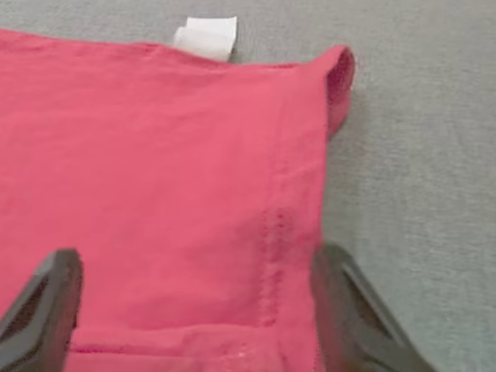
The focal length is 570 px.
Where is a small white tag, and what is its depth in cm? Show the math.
Pixel: (205, 38)
Edges: (174, 39), (235, 39)
Size in pixels = 235 - 174 = 61 px
Real size ≈ 2.9 cm
Distance = focal length * real size / size in pixels = 570 * 2.9 / 61 = 27.1 cm
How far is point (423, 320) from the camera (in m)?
0.162
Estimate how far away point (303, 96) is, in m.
0.206
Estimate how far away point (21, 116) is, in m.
0.222
